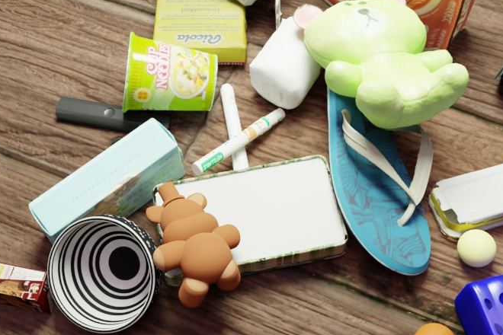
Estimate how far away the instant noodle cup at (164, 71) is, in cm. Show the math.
Edge pixels: (125, 71), (217, 71)
Physical size ~ 11.1 cm
Apparent size = 217 - 125 = 92 px
Focal length ~ 700 px
Distance = focal length * physical size / apparent size = 700 * 11.1 / 92 = 84.5 cm
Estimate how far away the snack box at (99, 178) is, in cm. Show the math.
Edge pixels: (44, 233), (176, 141)
Physical size ~ 18.2 cm
Apparent size = sqrt((176 - 44)**2 + (233 - 141)**2) = 161 px
Distance = focal length * physical size / apparent size = 700 * 18.2 / 161 = 79.1 cm
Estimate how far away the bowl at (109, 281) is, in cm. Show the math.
Edge pixels: (102, 215), (102, 334)
Physical size ~ 12.6 cm
Apparent size = 334 - 215 = 119 px
Distance = focal length * physical size / apparent size = 700 * 12.6 / 119 = 74.1 cm
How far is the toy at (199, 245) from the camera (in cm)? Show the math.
Edge pixels: (193, 193), (192, 308)
Physical size ~ 11.8 cm
Apparent size = sqrt((193 - 192)**2 + (308 - 193)**2) = 115 px
Distance = focal length * physical size / apparent size = 700 * 11.8 / 115 = 71.8 cm
